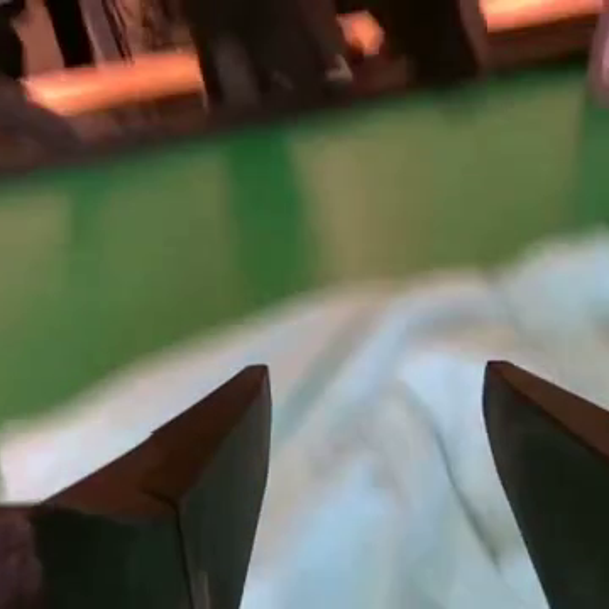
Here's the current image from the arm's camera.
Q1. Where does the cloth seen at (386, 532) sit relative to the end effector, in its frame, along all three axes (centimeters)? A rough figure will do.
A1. Right: 1 centimeter; down: 9 centimeters; forward: 6 centimeters

